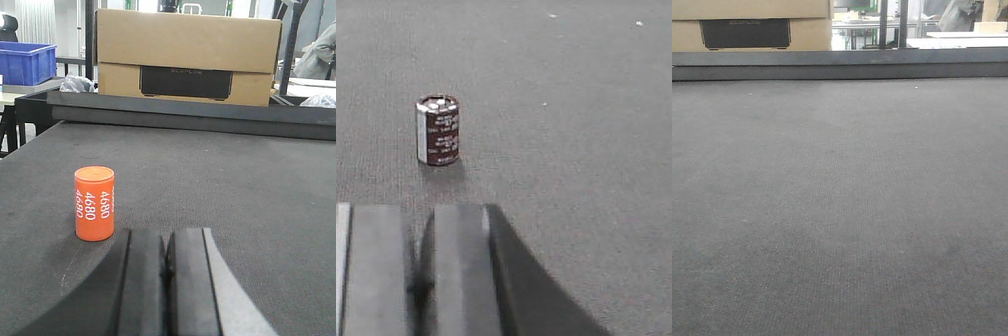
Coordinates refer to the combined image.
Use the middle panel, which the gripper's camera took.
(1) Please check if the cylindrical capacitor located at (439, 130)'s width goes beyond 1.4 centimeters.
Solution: Yes
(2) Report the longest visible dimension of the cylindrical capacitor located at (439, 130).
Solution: 4.9 centimeters
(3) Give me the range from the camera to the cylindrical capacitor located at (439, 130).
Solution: 41.9 centimeters
